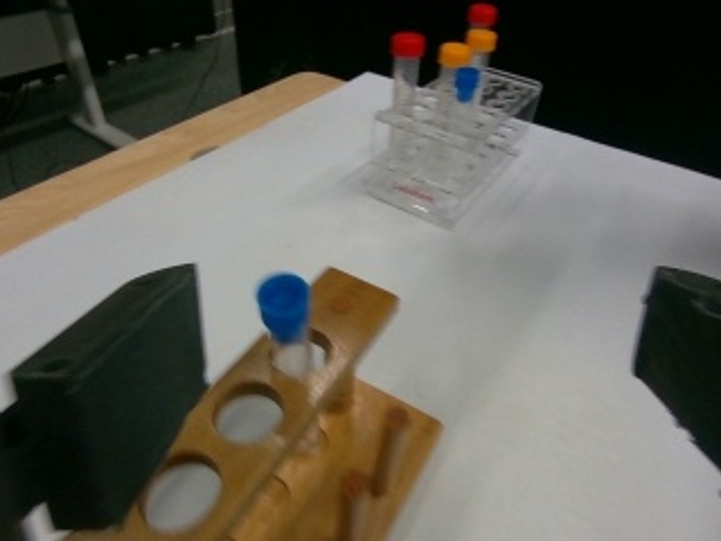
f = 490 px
Estimate depth: the wooden rack at (280,449). A rough figure will do. Approximately 6in.
The spot at (170,303) and the blue-capped tube at (285,323): which is further from the camera? Looks like the blue-capped tube at (285,323).
Give the depth of the spot at (375,102) relative to the camera. A rough figure will do. 22in, roughly.
How far back from the lens is the spot at (273,86)? A rough figure will do. Roughly 24in from the viewpoint.
Give me the depth of the spot at (478,472). A rough figure will do. The spot at (478,472) sits about 9in away.
Okay, the spot at (348,143) versus the spot at (683,352): which one's closer to the camera? That's the spot at (683,352).
Depth to the spot at (161,86), please. A rough figure will do. Close to 79in.
